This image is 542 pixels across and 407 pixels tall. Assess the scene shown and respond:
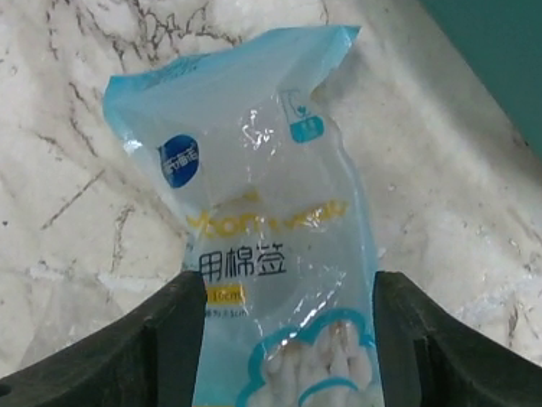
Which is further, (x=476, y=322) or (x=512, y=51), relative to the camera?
(x=476, y=322)

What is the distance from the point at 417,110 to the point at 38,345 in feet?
0.537

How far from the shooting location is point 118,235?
214 mm

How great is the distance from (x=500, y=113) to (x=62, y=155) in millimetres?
161

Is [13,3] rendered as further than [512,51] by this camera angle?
Yes

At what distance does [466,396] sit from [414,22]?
163 millimetres

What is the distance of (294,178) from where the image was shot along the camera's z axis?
0.583ft

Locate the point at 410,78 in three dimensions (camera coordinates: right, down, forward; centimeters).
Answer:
(5.0, -4.5, 20.1)

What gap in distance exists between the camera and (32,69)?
0.221 metres

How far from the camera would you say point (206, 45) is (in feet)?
0.695

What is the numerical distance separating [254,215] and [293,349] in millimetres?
45

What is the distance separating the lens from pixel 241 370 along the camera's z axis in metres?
0.183

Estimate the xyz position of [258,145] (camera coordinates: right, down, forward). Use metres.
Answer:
(-0.004, -0.018, 0.175)

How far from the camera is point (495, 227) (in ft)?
0.642

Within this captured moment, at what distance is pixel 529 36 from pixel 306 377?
121 mm

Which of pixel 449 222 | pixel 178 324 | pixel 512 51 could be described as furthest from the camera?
pixel 449 222

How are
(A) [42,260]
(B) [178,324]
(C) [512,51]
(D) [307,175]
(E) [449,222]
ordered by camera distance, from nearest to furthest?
(B) [178,324] < (C) [512,51] < (D) [307,175] < (E) [449,222] < (A) [42,260]

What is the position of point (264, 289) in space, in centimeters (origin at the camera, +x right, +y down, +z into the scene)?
(-0.2, 2.7, 18.3)

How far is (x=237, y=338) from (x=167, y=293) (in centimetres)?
6.1

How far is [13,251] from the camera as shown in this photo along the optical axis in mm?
220

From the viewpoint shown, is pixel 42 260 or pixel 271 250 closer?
pixel 271 250

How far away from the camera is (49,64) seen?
8.66 inches

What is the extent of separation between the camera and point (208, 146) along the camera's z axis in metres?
0.178
